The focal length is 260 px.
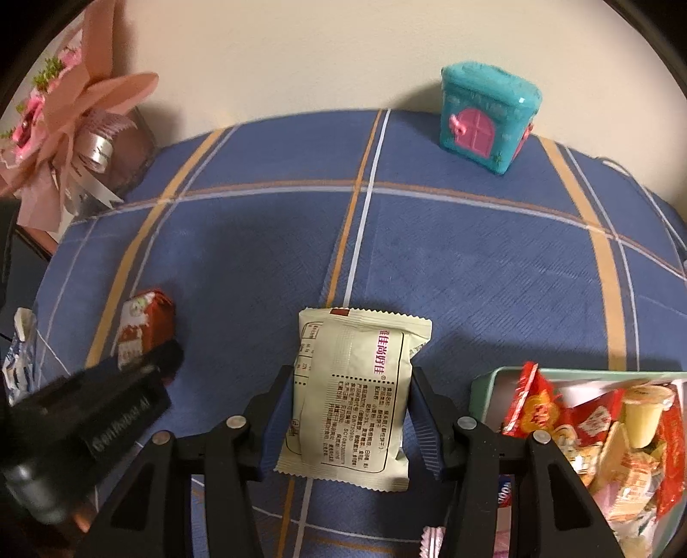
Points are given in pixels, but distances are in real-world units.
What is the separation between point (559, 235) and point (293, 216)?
0.691ft

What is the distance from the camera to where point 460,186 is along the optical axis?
0.603 feet

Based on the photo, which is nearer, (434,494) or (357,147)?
(434,494)

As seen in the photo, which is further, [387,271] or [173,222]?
[173,222]

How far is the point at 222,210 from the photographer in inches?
8.03

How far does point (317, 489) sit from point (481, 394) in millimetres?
97

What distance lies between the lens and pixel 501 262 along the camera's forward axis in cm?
15.2

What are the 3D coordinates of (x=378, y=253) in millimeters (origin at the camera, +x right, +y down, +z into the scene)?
(20, -30, 164)

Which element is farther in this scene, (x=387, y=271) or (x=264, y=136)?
(x=264, y=136)

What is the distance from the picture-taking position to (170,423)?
0.444 feet

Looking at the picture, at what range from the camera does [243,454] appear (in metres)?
0.066

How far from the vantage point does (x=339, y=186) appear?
0.195m

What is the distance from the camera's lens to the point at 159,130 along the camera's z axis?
0.287 m

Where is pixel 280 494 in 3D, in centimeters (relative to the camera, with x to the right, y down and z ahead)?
(-3.7, 10.7, 11.4)

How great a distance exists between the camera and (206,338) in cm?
15.6

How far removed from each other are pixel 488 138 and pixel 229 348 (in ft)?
0.828

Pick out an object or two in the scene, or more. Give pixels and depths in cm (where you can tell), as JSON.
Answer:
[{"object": "teal toy house", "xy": [489, 116], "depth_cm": 14.6}, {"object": "pale cream snack packet", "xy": [352, 390], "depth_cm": 10.7}, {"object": "green tin", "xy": [484, 386], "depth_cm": 10.2}, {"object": "red packet", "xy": [144, 326], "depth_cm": 13.0}, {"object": "pink ribboned bouquet", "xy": [64, 124]}]

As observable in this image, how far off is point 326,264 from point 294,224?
44 millimetres
